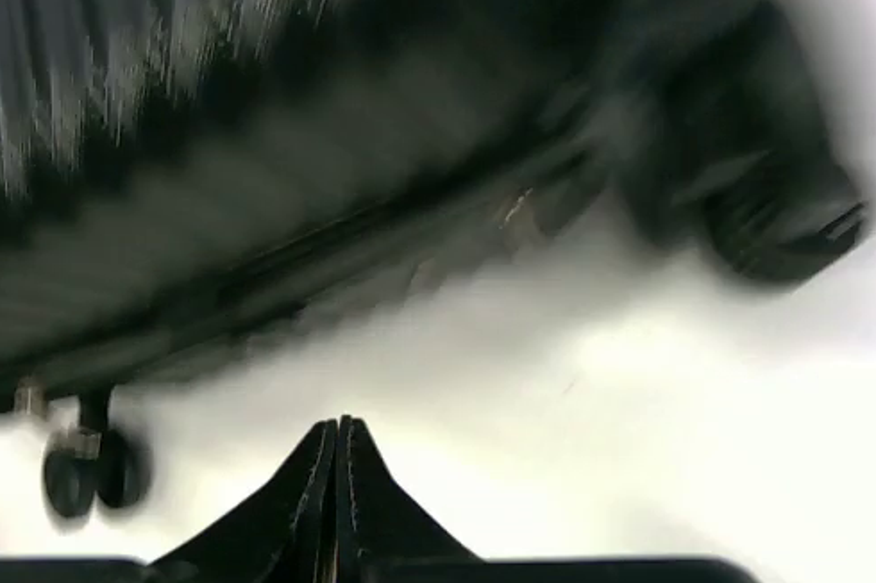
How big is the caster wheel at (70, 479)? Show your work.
Physical size ≈ 4.4 cm
Edges: (70, 451), (70, 519)
Apparent size = 519 - 451 = 68 px
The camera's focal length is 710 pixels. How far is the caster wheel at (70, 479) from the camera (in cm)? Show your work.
Distance from the camera = focal length * physical size / apparent size = 710 * 4.4 / 68 = 45.9 cm
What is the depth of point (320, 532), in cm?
9.2
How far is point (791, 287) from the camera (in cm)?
28.3
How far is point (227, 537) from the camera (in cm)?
8.5
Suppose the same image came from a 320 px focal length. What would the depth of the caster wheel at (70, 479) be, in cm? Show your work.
Distance from the camera = focal length * physical size / apparent size = 320 * 4.4 / 68 = 20.7 cm
